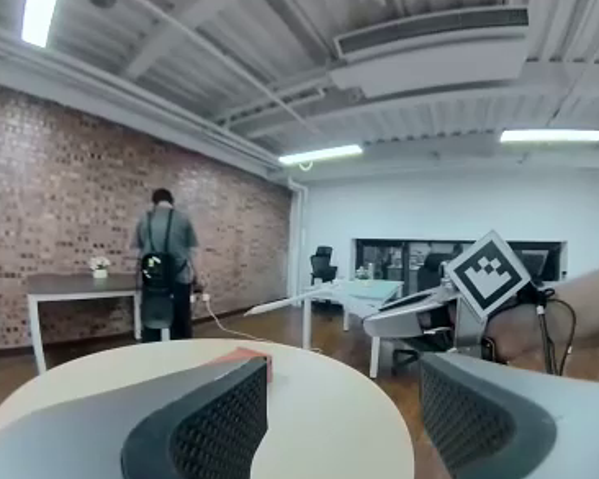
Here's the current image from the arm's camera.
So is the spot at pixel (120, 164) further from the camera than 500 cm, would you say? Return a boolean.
False
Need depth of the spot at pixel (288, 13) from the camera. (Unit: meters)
1.513 m.
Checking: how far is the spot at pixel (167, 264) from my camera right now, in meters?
1.669 m.
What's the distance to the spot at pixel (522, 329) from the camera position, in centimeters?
17.6 cm.
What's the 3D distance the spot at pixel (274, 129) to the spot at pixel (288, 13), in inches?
61.4 in.
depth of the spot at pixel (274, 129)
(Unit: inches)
119.0 in.
